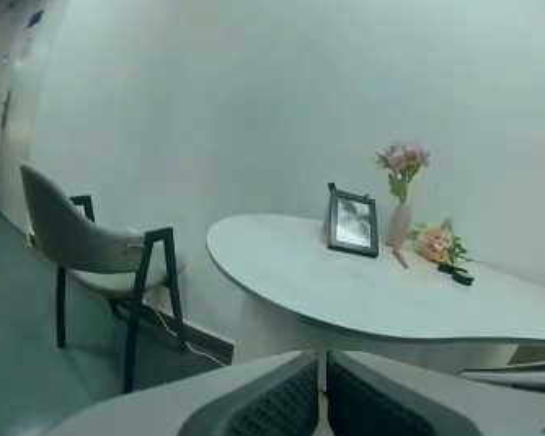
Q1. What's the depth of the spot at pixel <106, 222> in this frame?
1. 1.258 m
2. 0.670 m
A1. 1

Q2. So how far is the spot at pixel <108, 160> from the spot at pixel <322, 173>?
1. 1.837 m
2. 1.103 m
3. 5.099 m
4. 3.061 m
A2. 2

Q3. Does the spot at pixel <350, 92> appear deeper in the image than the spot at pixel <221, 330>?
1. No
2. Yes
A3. 1

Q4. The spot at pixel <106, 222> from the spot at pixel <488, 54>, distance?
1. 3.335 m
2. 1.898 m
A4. 2

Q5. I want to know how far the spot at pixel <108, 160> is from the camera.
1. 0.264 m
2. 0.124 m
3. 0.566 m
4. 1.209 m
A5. 4

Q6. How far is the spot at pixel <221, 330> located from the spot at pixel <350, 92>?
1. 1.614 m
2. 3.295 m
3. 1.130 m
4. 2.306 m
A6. 3

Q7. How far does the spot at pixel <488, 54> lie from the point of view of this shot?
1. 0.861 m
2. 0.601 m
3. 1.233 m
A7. 2

